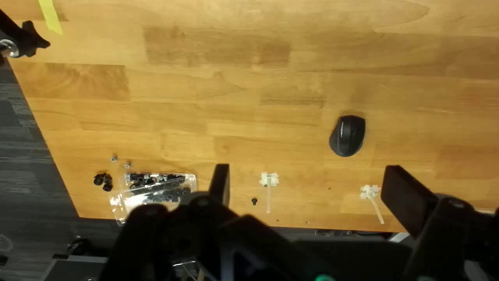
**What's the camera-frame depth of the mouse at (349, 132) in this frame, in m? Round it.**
Close to 0.60 m.

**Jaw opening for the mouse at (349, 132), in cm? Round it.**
About 6 cm, judging by the image.

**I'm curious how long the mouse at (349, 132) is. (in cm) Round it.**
My estimate is 9 cm.

